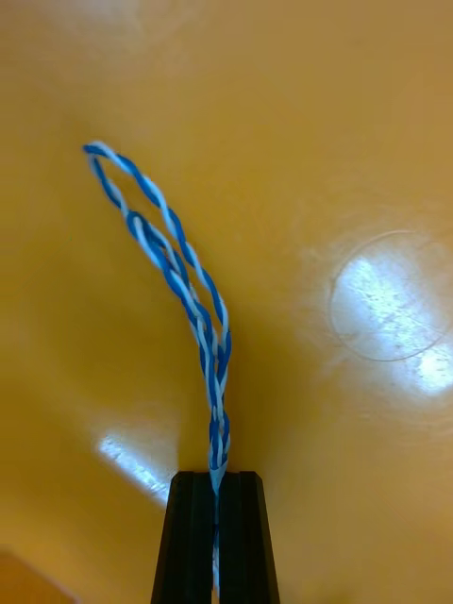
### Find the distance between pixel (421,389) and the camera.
The depth of pixel (421,389) is 9.8 centimeters.

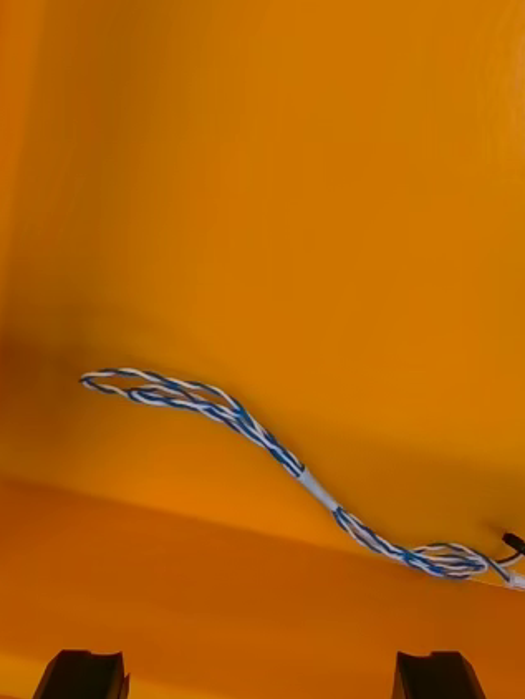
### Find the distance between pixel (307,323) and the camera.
The depth of pixel (307,323) is 19.9 centimeters.

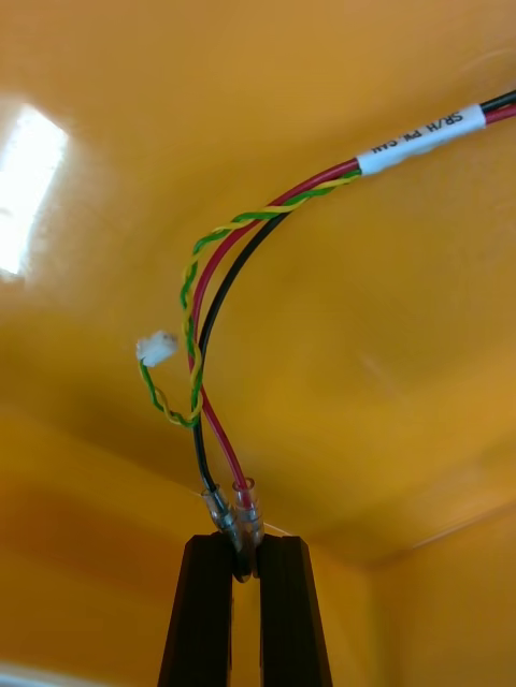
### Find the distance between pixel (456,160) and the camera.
The depth of pixel (456,160) is 9.1 centimeters.

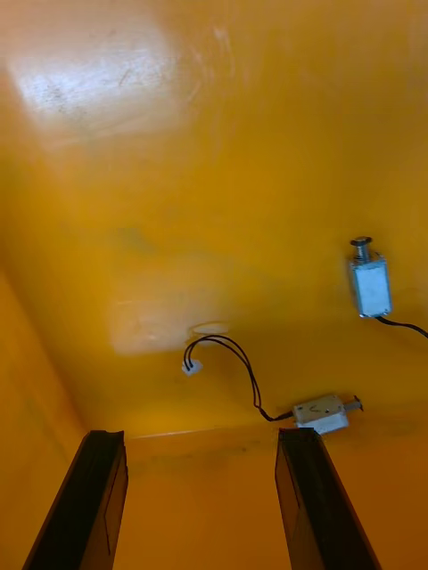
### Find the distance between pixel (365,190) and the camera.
The depth of pixel (365,190) is 11.4 centimeters.

